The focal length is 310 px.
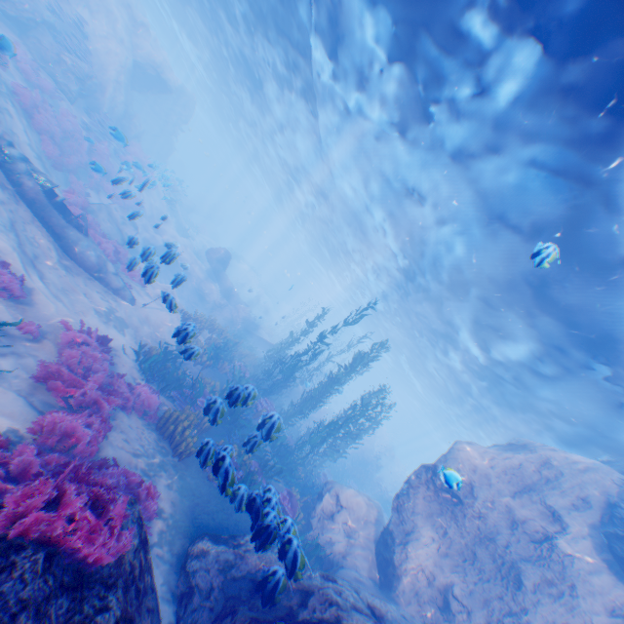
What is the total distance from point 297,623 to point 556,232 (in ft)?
36.4

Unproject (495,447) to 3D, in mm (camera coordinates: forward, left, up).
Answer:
(12219, -7198, -5288)

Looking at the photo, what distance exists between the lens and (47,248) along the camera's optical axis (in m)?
10.1

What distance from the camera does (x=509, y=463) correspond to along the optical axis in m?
11.1

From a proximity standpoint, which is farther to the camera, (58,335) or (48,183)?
(48,183)

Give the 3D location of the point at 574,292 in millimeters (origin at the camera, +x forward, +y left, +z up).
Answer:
(9930, -8363, 605)

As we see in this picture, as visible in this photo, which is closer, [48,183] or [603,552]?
[603,552]

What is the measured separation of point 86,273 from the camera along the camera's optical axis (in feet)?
37.0

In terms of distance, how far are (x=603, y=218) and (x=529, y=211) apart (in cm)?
196

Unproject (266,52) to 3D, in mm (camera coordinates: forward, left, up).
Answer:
(18109, 2632, 15082)

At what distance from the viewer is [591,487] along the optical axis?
10344 millimetres

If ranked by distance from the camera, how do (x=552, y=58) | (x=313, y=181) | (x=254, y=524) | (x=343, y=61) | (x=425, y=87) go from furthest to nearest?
1. (x=313, y=181)
2. (x=343, y=61)
3. (x=425, y=87)
4. (x=552, y=58)
5. (x=254, y=524)

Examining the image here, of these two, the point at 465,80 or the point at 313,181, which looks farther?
the point at 313,181

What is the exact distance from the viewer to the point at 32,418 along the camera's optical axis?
18.4ft

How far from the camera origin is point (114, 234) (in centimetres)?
1522

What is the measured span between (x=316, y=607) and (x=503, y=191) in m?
11.5

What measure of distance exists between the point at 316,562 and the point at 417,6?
15.6 meters

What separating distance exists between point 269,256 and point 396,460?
48.5 m

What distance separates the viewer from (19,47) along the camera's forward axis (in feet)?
49.8

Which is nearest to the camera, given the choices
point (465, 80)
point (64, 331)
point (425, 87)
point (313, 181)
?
point (64, 331)

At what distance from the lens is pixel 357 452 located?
93.4 feet

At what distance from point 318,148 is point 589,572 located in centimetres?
2276

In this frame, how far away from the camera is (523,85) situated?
7352mm
